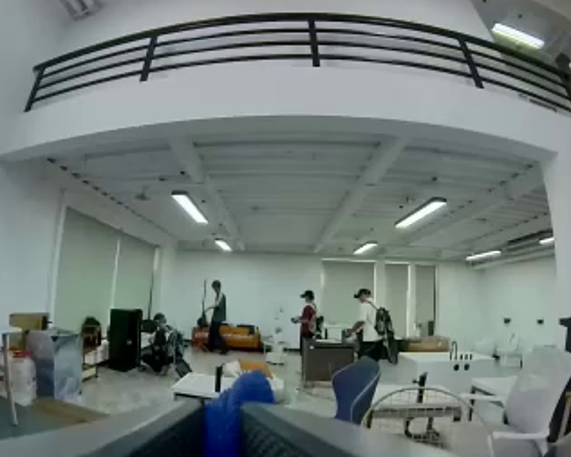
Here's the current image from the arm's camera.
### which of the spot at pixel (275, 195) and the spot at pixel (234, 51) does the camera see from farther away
the spot at pixel (275, 195)

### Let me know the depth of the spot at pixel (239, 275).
around 5.91 m

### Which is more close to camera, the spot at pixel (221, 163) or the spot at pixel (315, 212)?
the spot at pixel (221, 163)

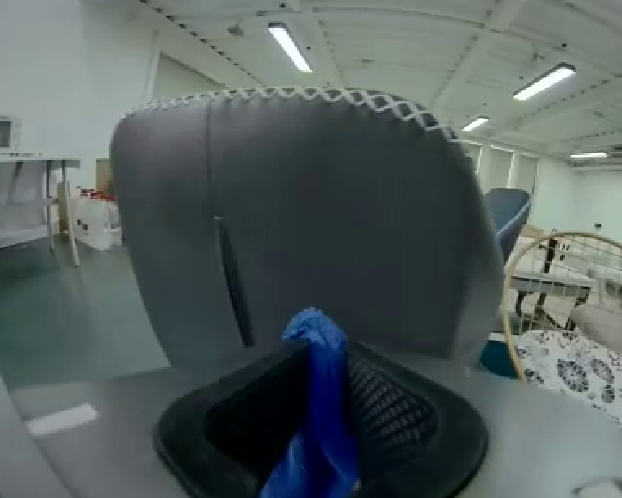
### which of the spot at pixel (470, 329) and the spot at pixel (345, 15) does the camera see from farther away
the spot at pixel (345, 15)

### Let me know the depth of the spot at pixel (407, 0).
around 1.56 m

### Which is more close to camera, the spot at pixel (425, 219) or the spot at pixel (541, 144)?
the spot at pixel (425, 219)

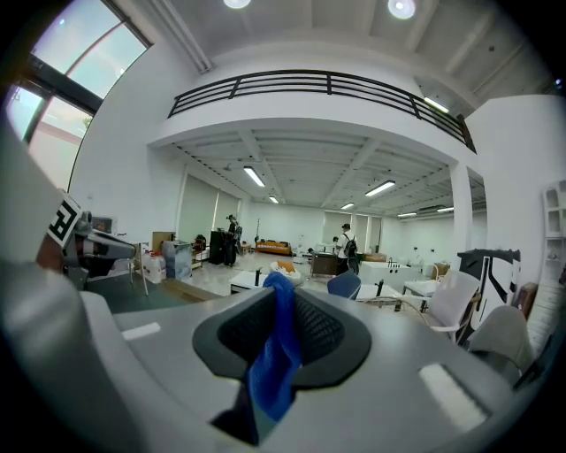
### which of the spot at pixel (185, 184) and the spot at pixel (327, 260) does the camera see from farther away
the spot at pixel (327, 260)

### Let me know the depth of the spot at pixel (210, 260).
around 4.02 m

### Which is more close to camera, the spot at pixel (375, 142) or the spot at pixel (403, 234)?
the spot at pixel (375, 142)

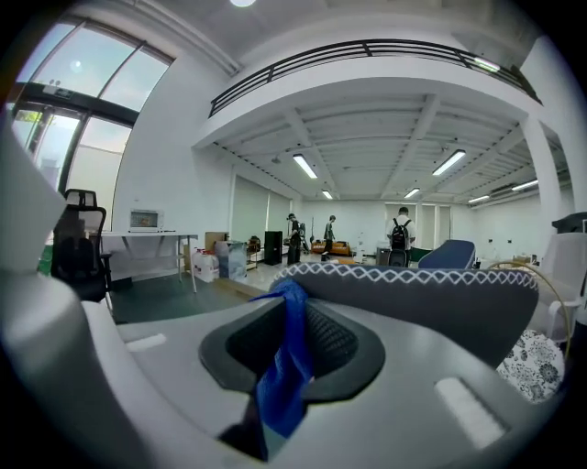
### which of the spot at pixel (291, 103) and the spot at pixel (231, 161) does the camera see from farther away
the spot at pixel (231, 161)

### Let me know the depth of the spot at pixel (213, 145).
around 2.49 m

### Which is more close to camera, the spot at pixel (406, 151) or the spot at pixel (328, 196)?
the spot at pixel (406, 151)

